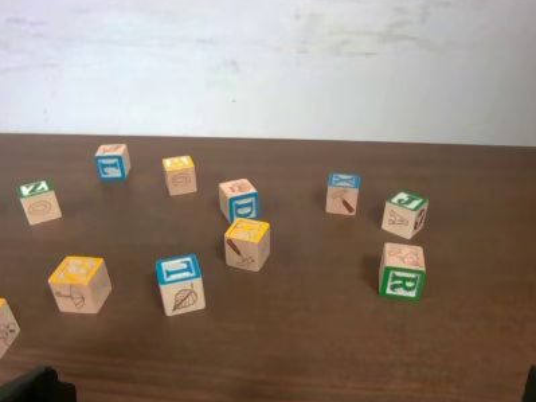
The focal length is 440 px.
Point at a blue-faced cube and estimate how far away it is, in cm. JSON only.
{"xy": [179, 274], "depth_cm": 31.4}
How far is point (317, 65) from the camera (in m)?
0.549
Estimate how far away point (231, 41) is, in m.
0.539
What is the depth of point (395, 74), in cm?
55.0
